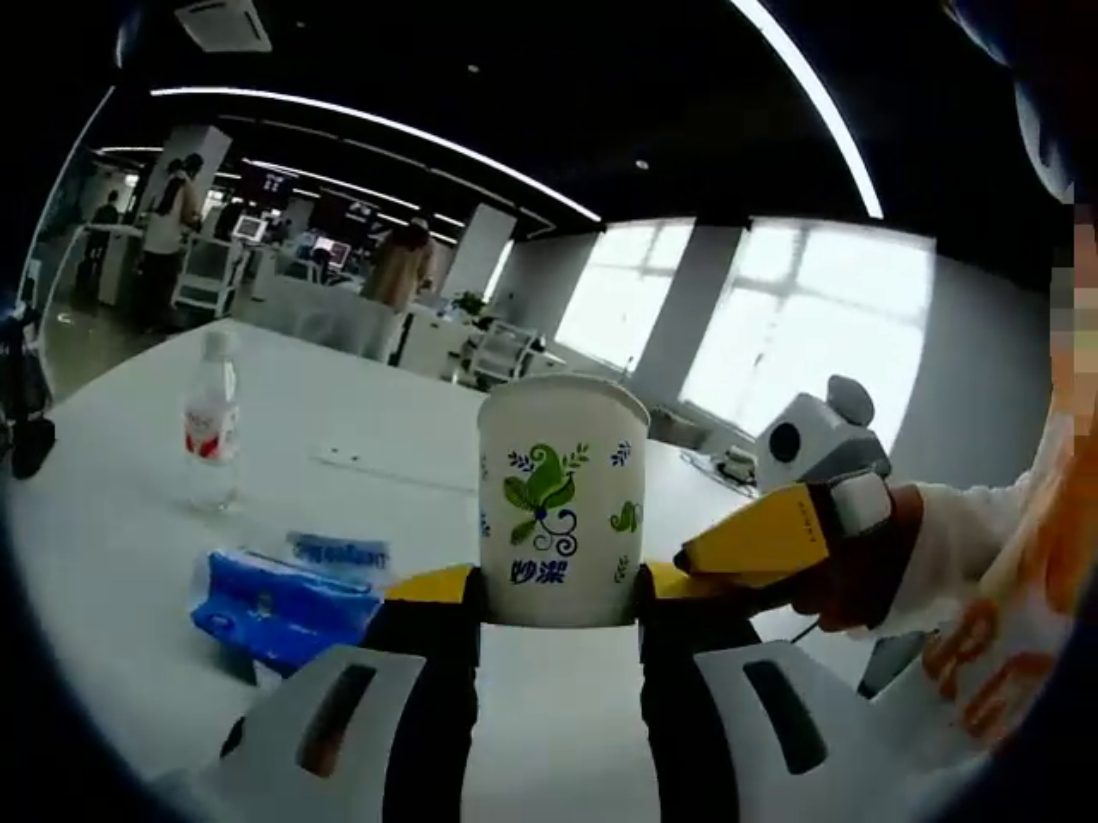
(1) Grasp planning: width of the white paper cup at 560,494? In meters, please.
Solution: approx. 0.049 m
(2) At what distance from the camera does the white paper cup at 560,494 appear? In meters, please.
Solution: approx. 0.094 m
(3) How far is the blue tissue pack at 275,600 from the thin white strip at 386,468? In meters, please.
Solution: approx. 0.318 m
